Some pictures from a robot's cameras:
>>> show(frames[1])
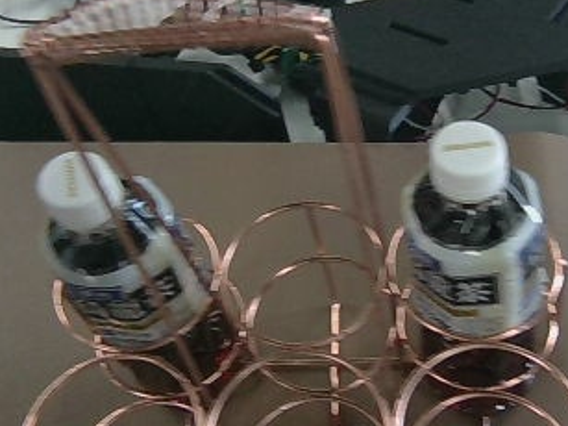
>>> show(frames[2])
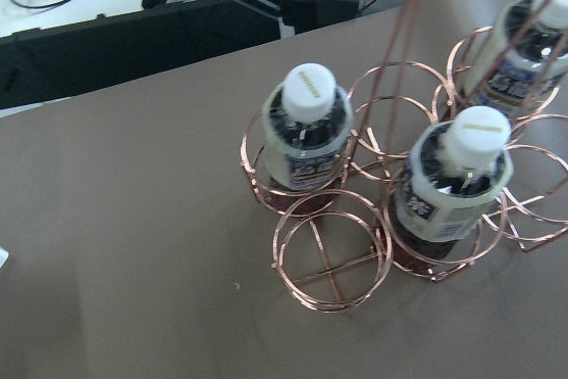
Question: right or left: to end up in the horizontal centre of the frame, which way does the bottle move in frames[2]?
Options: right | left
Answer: left

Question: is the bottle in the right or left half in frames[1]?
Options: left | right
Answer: left

